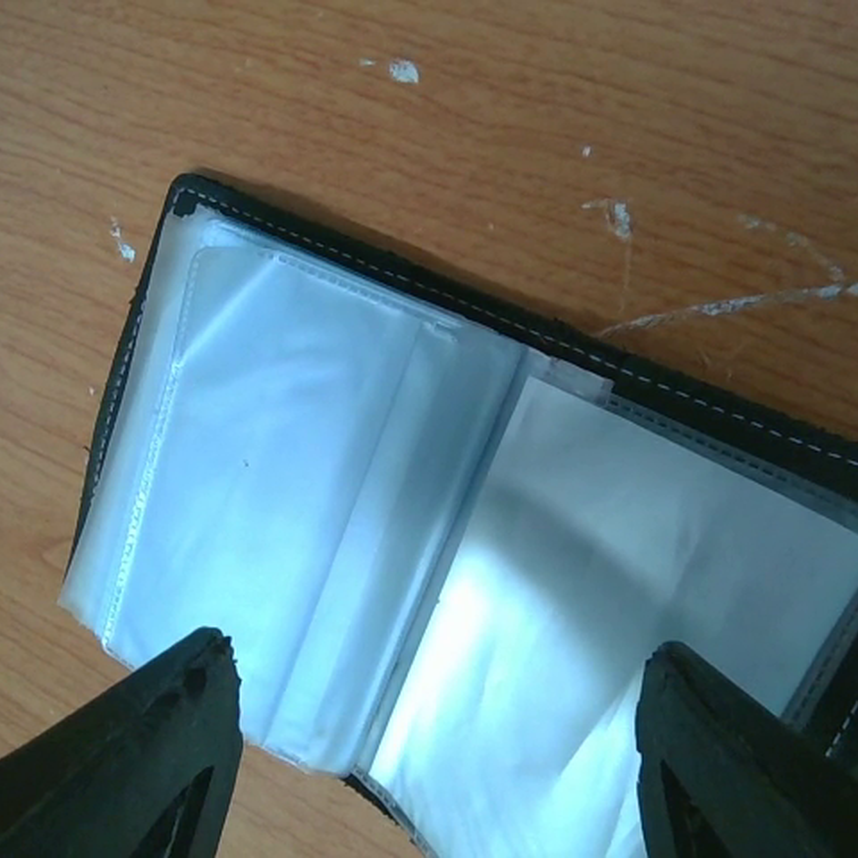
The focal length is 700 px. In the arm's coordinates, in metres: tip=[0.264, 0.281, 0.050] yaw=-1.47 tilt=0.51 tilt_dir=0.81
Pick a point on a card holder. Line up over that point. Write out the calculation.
Card holder: pixel (445, 510)
Spot straight below the gripper: (503, 596)
Offset right in the picture ≈ -0.011 m
Offset up in the picture ≈ 0.014 m
Picture right, in the arm's axes = (cos(yaw), sin(yaw)) = (cos(-1.47), sin(-1.47)) = (0.101, -0.995)
Picture up, in the arm's axes = (-sin(yaw), cos(yaw)) = (0.995, 0.101)
Move = offset right × picture right + offset up × picture up = -0.011 × (0.101, -0.995) + 0.014 × (0.995, 0.101) = (0.013, 0.012) m
Goal = tip + move = (0.264, 0.281) + (0.013, 0.012) = (0.277, 0.293) m
Length of the move = √(0.013² + 0.012²) = 0.018 m
Lined up before moving (within 0.02 m)? 0.018 < 0.02, so yes
